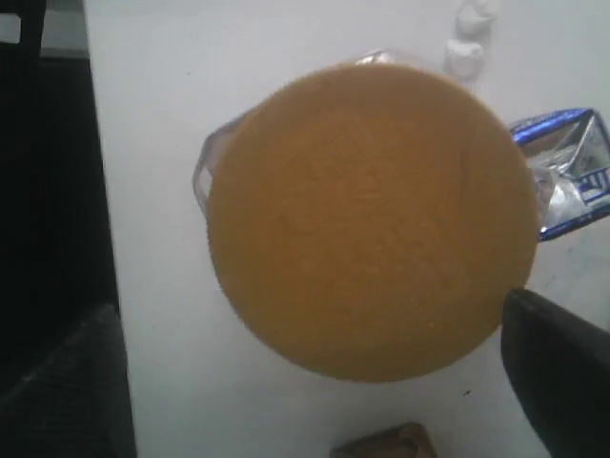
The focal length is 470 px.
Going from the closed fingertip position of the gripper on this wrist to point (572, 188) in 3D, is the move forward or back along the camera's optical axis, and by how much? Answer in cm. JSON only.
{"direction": "forward", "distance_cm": 7.3}

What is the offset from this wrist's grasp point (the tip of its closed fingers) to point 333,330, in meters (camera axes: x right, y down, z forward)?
(0.007, 0.003, 0.020)

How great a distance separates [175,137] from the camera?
0.926 feet

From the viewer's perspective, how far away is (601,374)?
83mm

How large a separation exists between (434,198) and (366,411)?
0.22 meters

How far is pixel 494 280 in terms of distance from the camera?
0.14 m

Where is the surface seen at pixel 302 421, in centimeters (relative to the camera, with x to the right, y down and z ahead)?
(-0.1, 13.7, 30.4)

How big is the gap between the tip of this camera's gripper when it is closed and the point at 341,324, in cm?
2.2

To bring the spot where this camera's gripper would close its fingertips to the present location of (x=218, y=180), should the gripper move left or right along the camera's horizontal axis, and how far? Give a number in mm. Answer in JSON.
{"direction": "left", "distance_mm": 27}

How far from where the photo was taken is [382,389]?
30.3 cm

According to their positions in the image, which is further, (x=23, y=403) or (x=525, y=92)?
(x=525, y=92)

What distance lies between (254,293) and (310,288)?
17 millimetres

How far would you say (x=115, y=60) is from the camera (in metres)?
0.28

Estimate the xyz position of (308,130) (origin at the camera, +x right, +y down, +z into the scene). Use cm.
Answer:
(0.1, -2.2, 13.3)

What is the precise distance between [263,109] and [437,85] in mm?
49

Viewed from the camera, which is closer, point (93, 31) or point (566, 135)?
point (566, 135)

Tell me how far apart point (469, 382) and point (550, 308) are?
0.738 ft

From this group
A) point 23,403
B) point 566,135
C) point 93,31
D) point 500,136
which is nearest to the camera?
point 23,403

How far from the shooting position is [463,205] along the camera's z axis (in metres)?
0.13

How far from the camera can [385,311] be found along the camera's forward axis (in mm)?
138

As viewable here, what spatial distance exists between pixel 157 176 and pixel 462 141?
202 mm

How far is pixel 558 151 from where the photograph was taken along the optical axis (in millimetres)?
195

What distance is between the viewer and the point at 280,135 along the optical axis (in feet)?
0.44

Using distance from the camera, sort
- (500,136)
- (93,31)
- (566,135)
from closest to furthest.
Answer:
(500,136) < (566,135) < (93,31)

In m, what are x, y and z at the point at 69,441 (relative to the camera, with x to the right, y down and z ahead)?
(-0.047, 0.047, 0.096)

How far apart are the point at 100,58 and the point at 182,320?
0.16 metres
